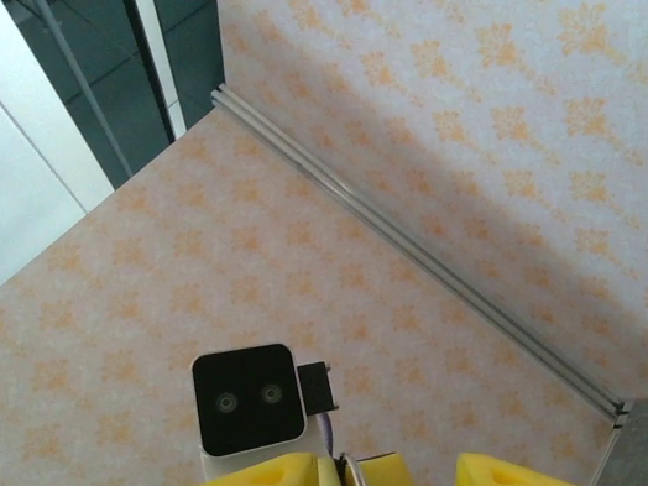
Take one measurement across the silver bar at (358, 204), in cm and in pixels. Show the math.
True size: about 95.3 cm
Edge pixels: (216, 90), (617, 412)
Size in pixels = sqrt((617 - 216)^2 + (412 - 90)^2) = 514 px
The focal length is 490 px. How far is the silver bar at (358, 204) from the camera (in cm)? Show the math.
Distance from the camera = focal length * true size / size in pixels = 490 * 95.3 / 514 = 90.9 cm
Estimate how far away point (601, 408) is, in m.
0.904
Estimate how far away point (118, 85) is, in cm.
287.5
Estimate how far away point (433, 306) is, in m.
0.893
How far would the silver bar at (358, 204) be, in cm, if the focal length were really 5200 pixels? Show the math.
Distance from the camera = focal length * true size / size in pixels = 5200 * 95.3 / 514 = 964.1 cm
